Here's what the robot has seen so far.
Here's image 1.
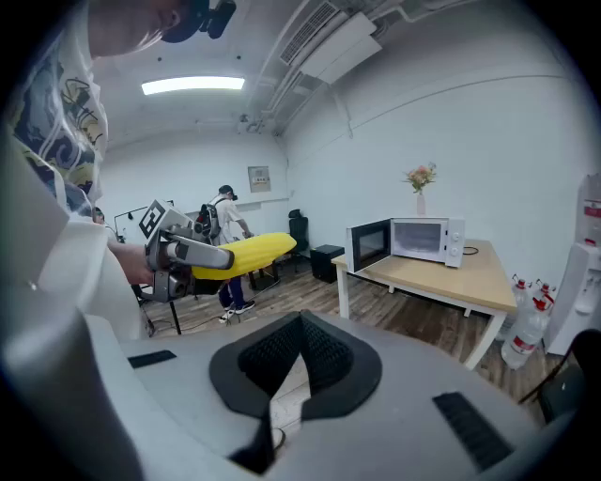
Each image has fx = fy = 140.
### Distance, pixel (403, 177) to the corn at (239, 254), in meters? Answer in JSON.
{"answer_m": 1.67}

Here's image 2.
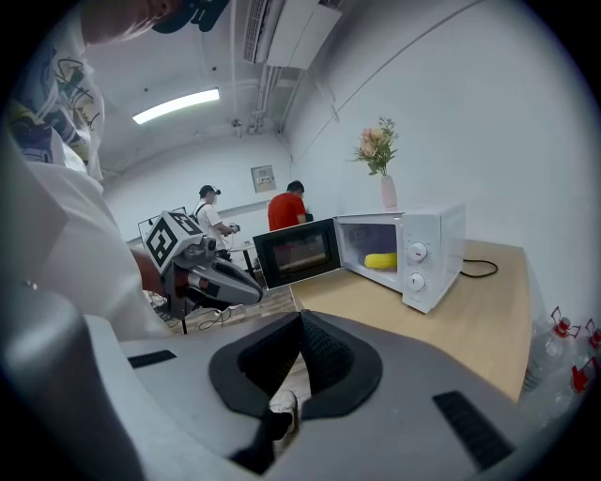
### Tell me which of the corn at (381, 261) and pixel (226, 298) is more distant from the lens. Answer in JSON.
{"answer": "corn at (381, 261)"}

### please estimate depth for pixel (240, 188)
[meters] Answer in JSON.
{"answer_m": 2.56}

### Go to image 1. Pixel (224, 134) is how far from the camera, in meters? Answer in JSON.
{"answer_m": 2.11}

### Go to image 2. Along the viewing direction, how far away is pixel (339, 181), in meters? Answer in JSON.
{"answer_m": 1.60}

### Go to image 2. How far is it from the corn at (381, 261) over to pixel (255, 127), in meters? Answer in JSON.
{"answer_m": 3.16}

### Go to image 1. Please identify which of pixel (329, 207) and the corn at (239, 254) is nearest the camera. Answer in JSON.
{"answer": "corn at (239, 254)"}

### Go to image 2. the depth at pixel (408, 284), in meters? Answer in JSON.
{"answer_m": 0.28}

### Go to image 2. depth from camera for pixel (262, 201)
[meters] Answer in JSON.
{"answer_m": 2.74}

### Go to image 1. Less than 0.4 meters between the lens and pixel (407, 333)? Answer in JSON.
{"answer": false}

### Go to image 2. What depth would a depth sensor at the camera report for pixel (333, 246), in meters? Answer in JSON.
{"answer_m": 0.62}

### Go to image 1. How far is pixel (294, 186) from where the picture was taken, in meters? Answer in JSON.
{"answer_m": 2.78}

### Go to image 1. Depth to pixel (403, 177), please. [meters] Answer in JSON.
{"answer_m": 1.21}

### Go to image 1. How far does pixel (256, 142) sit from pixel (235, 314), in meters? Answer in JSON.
{"answer_m": 3.04}

